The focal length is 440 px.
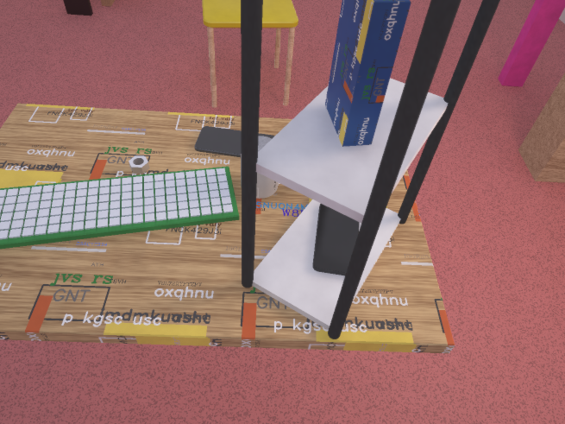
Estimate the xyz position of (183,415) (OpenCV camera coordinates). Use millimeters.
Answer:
(-293, 601, 1301)

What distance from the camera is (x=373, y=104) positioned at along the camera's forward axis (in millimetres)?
492

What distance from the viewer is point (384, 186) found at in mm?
409

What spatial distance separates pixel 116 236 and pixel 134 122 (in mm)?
311

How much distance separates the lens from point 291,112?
2.340m

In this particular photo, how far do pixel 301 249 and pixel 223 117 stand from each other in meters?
0.401

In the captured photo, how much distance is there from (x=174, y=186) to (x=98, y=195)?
0.431 feet

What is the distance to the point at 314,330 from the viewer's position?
25.56 inches

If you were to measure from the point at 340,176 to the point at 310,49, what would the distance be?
251.0 centimetres

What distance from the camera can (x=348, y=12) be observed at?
471mm

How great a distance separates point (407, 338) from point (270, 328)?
203mm

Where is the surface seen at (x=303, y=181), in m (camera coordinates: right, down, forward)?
(0.023, -0.033, 0.487)

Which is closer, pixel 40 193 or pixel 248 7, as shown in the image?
pixel 248 7

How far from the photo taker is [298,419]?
1317mm

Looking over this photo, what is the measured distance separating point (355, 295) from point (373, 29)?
1.322 ft

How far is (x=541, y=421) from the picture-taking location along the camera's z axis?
135.9 cm

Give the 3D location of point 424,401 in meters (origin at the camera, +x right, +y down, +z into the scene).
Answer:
(0.445, 0.593, 1.375)

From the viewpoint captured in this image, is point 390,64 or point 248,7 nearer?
point 248,7

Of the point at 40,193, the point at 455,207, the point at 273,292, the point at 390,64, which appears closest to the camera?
the point at 390,64

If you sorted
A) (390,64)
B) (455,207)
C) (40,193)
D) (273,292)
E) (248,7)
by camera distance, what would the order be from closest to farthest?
1. (248,7)
2. (390,64)
3. (273,292)
4. (40,193)
5. (455,207)

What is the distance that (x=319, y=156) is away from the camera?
51.7 centimetres

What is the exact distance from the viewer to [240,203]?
80.8 cm
